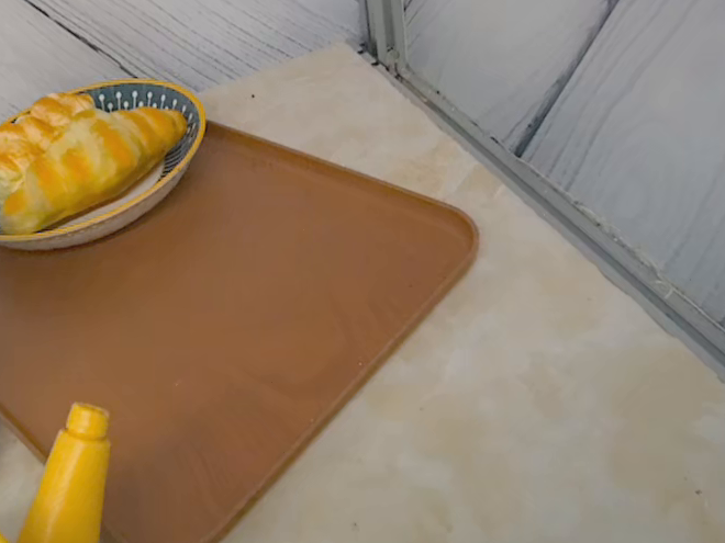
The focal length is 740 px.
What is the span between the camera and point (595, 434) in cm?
36.2

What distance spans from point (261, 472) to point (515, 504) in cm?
11.0

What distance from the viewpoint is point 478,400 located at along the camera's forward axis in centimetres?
37.7

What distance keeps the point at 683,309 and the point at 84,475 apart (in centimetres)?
30.8

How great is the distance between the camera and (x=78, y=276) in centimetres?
45.5

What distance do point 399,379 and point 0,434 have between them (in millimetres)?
215

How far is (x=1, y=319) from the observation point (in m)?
0.435

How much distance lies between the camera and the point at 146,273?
452mm

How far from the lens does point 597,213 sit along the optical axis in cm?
50.0

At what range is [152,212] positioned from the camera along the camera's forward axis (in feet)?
1.632

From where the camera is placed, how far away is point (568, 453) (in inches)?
14.02

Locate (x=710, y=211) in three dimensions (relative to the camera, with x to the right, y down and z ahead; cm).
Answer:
(17.6, -3.2, 43.7)

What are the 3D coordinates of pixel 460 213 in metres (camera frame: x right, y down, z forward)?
(0.053, -0.034, 0.462)

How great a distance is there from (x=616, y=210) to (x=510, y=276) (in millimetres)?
99

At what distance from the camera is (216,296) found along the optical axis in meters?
0.434

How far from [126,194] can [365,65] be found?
0.231 meters

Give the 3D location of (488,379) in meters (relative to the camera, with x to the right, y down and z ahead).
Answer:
(0.056, 0.047, 0.385)

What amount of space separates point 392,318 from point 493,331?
0.051m
